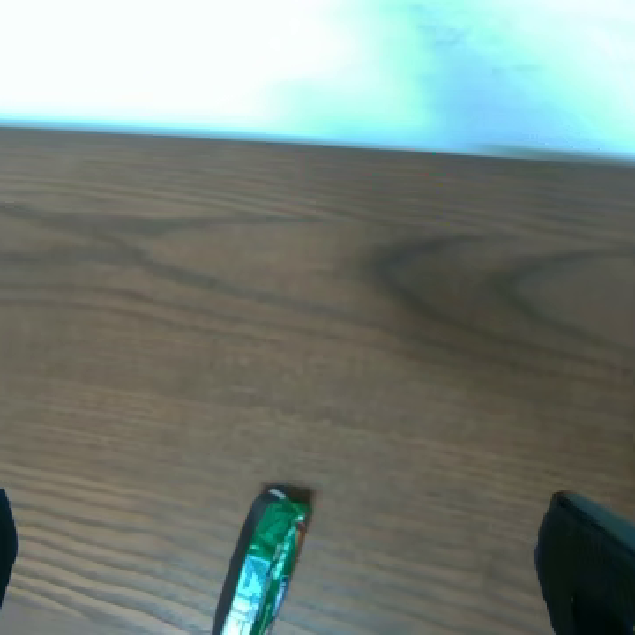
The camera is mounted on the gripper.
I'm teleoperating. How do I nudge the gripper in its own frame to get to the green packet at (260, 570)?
5 millimeters to the left; 193 millimeters down; 152 millimeters forward
